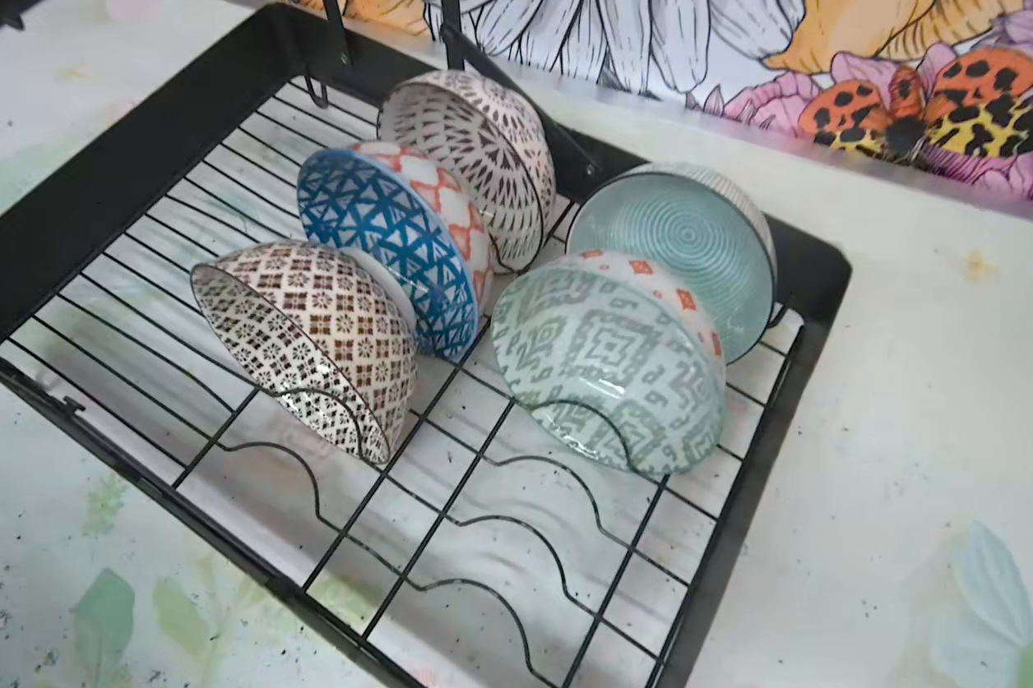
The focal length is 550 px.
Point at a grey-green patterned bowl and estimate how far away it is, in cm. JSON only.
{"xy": [609, 370], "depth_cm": 30.7}
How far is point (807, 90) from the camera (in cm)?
41.5
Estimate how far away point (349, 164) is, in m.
0.253
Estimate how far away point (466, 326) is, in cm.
28.4
